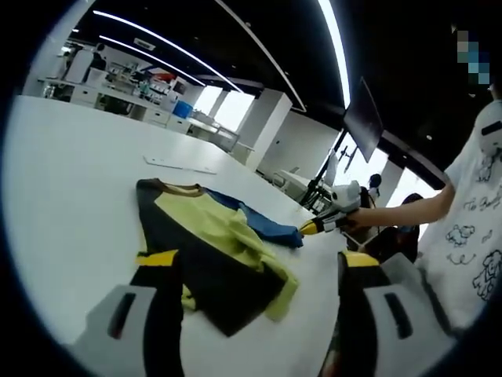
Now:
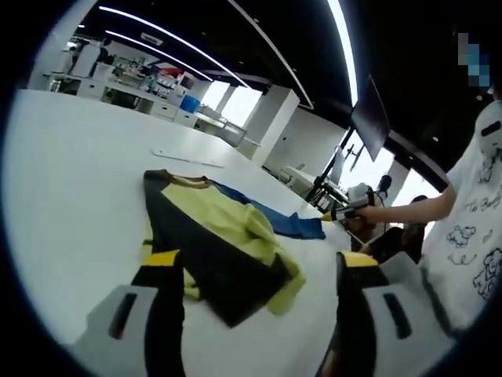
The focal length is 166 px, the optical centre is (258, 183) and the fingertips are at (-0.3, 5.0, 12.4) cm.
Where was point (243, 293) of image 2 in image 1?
[239, 302]
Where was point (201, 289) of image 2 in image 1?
[197, 300]
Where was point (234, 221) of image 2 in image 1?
[227, 229]
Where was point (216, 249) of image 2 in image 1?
[211, 258]
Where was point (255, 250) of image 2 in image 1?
[249, 259]
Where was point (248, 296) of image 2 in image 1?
[244, 304]
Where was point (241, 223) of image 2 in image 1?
[235, 231]
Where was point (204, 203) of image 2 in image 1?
[197, 212]
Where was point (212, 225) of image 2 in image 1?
[205, 234]
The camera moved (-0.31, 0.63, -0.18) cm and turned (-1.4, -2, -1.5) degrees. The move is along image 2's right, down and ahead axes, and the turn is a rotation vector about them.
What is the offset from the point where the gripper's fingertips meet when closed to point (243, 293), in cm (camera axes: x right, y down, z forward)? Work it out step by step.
Same point in image 1: (239, 302)
Lens distortion: too large to triangulate
Estimated depth ≈ 17.8 cm
Right of the camera ≈ -1.9 cm
Down from the camera ≈ 14.1 cm
From the fingertips = (right, down, depth) - fingertips = (-1.9, 14.1, 17.8) - (-0.3, 5.0, 12.4) = (-1.6, 9.1, 5.4) cm
Would the fingertips close on that exact spot? no
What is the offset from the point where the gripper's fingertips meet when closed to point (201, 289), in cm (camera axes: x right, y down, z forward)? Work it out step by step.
Same point in image 1: (197, 300)
Lens distortion: too large to triangulate
Estimated depth ≈ 15.4 cm
Right of the camera ≈ -6.5 cm
Down from the camera ≈ 12.2 cm
From the fingertips = (right, down, depth) - fingertips = (-6.5, 12.2, 15.4) - (-0.3, 5.0, 12.4) = (-6.2, 7.2, 3.0) cm
Would the fingertips close on that exact spot? no
